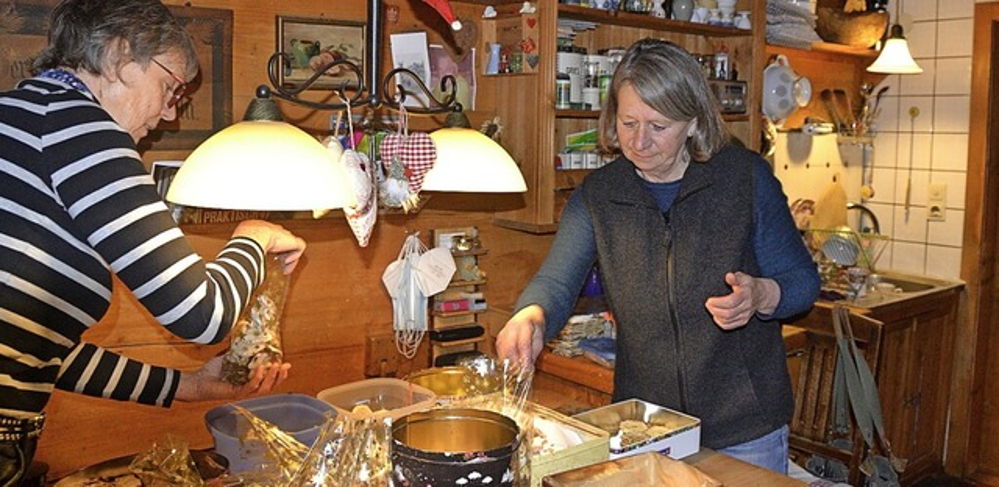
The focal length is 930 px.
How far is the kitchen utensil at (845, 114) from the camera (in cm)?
422.3
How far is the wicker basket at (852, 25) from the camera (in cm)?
396.7
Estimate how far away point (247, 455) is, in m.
1.721
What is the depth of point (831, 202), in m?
4.156
